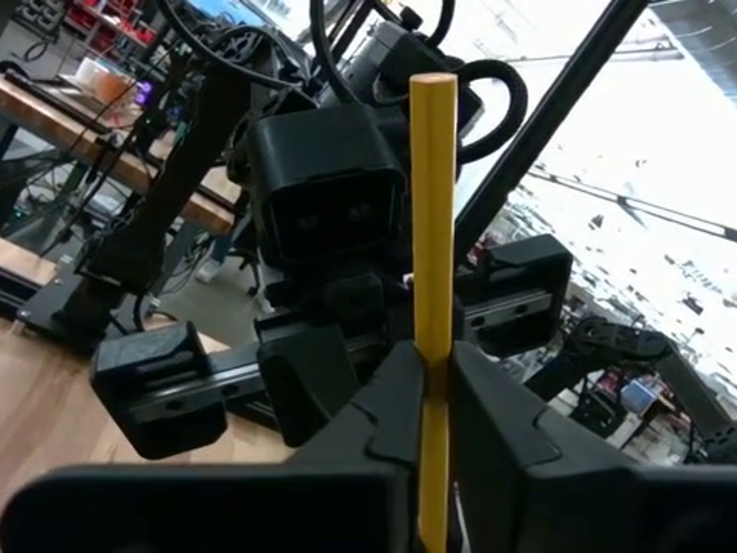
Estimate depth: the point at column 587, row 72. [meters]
0.628 m
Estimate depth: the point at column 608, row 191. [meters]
4.330 m
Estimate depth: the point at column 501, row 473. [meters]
0.061 m
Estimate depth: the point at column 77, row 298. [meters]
0.631 m
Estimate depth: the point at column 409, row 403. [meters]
0.075 m
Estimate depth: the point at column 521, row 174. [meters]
0.662 m
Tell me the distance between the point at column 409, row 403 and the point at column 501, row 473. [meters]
0.018 m
